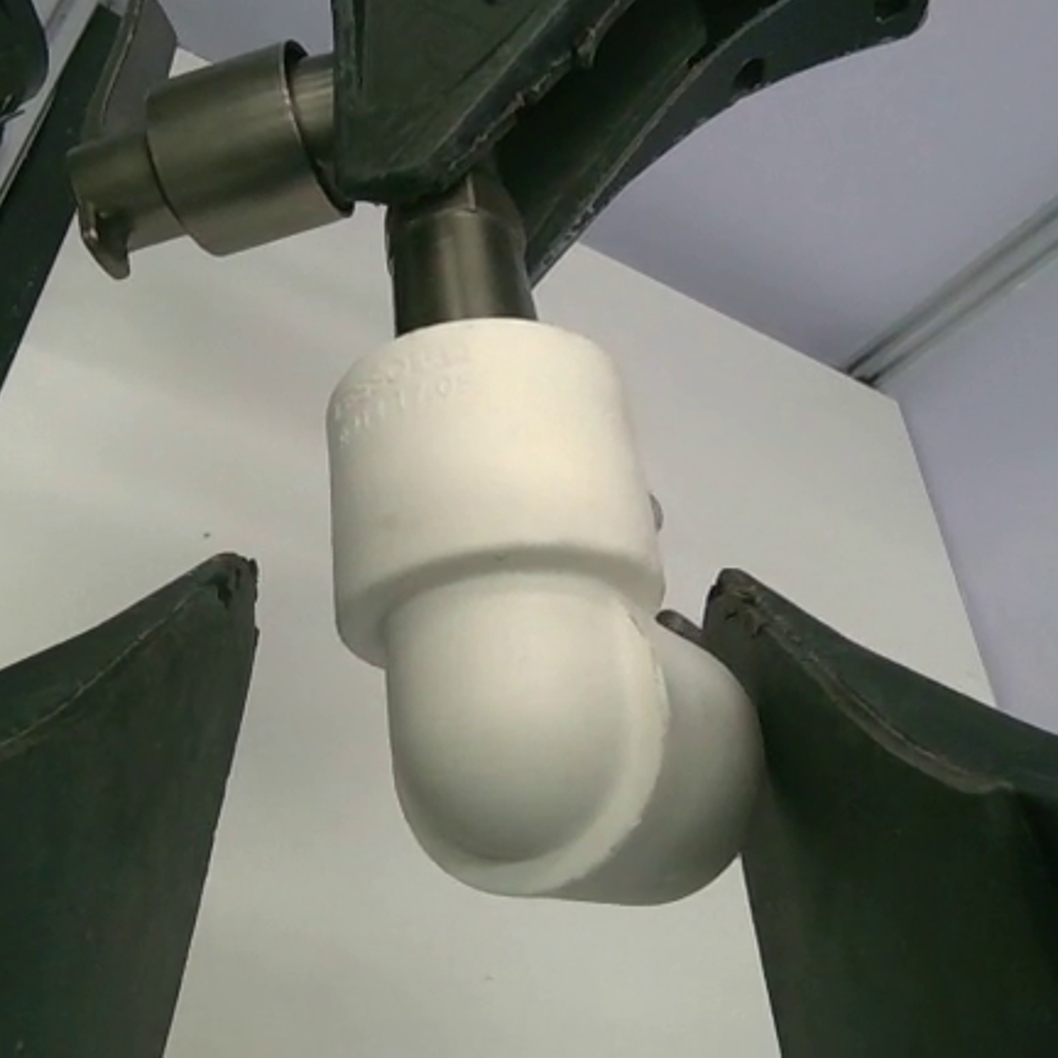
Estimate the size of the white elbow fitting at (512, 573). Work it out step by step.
Real span ≈ 6.4 cm
Edges: (426, 328), (627, 901)
Span in the image = √((627 − 426)² + (901 − 328)²) = 607 px
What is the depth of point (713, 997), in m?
0.453
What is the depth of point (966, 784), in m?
0.068
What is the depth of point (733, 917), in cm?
48.2
